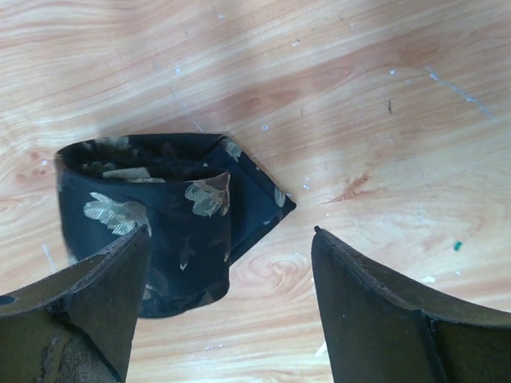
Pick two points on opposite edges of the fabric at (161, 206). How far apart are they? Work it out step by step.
True size: about 10.6 cm
Edges: (86, 140), (229, 266)
Apparent size = sqrt((229 - 86)^2 + (266 - 140)^2) = 191 px
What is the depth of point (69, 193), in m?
0.157
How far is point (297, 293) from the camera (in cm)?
22.1
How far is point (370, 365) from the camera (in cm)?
8.7
